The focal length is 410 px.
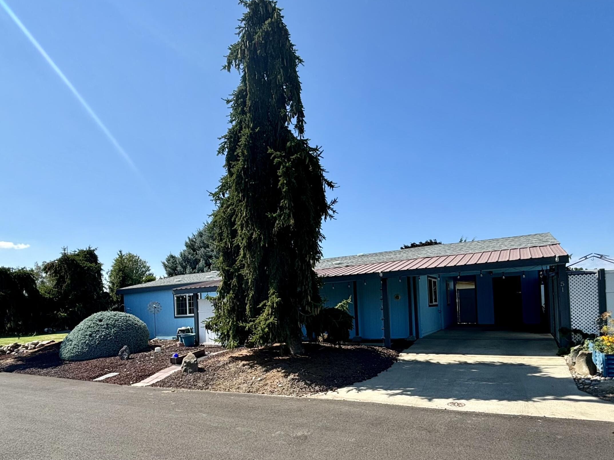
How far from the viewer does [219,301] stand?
425 inches

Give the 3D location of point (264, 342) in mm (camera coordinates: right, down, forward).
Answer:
(-930, 2538, 9370)

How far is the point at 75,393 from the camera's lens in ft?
30.4

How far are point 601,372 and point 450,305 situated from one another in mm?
11137

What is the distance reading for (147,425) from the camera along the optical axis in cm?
615

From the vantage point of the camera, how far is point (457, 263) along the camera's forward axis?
11.7 m

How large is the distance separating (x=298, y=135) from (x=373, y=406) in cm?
678

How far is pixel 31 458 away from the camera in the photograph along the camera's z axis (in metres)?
5.00

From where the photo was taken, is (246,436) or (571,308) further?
(571,308)

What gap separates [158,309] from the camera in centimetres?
1983

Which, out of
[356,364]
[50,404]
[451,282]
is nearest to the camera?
[50,404]

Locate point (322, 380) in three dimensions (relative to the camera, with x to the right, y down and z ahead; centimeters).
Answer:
(35, 309, 837)

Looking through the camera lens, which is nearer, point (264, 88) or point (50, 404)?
point (50, 404)

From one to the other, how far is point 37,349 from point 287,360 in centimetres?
1349

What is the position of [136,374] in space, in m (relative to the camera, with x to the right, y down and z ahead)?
(-4.27, 3.69, 10.92)

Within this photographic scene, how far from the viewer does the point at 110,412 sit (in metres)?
7.19

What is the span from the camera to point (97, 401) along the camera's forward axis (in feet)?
27.1

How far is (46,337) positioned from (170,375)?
2274 cm

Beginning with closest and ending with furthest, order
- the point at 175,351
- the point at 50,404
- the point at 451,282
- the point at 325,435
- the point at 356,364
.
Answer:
the point at 325,435 → the point at 50,404 → the point at 356,364 → the point at 175,351 → the point at 451,282

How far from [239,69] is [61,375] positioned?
957 centimetres

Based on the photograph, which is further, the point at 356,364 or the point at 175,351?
the point at 175,351

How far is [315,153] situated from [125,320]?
9570 millimetres

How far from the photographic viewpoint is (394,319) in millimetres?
13951
